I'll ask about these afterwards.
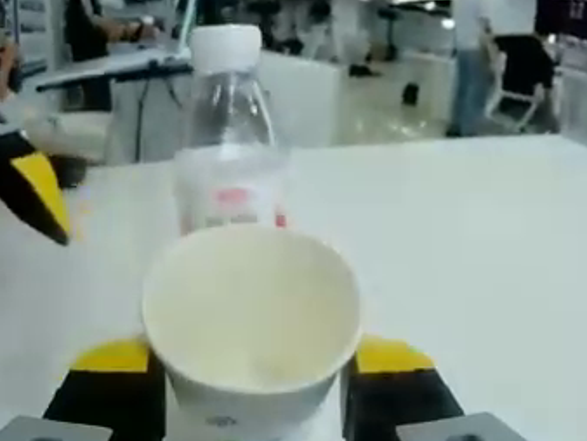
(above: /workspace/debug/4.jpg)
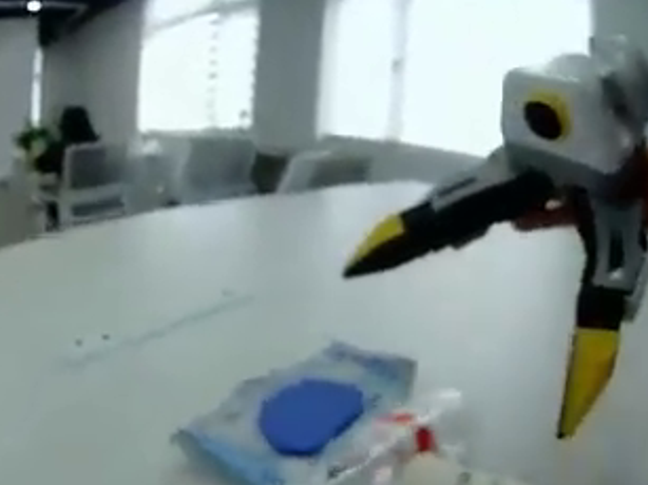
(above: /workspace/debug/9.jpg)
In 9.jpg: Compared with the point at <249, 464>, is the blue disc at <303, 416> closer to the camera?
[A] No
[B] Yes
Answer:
A
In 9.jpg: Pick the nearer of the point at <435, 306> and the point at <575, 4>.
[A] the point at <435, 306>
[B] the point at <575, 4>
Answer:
A
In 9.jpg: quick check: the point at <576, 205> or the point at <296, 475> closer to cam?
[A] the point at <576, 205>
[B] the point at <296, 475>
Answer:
A
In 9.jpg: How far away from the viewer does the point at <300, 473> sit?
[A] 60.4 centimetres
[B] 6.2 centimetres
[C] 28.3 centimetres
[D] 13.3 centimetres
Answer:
C
